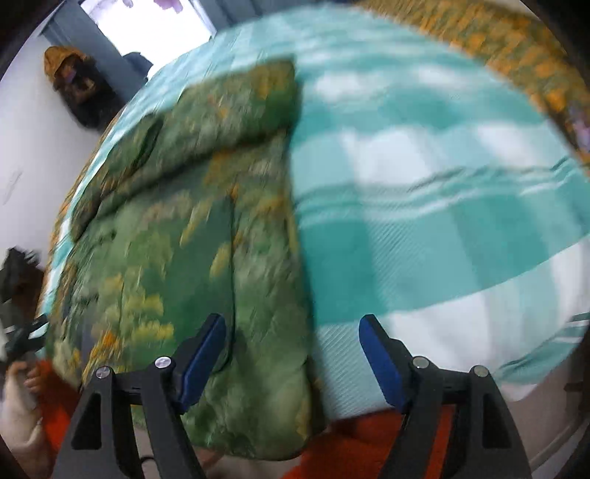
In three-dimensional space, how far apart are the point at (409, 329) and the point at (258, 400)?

104 millimeters

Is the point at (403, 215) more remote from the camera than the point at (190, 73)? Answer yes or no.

No

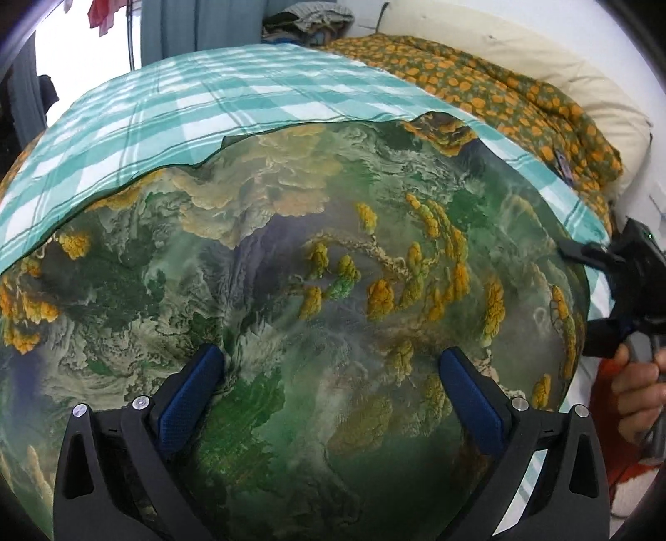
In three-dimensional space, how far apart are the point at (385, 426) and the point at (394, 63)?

1171 millimeters

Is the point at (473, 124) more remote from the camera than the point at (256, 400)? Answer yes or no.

Yes

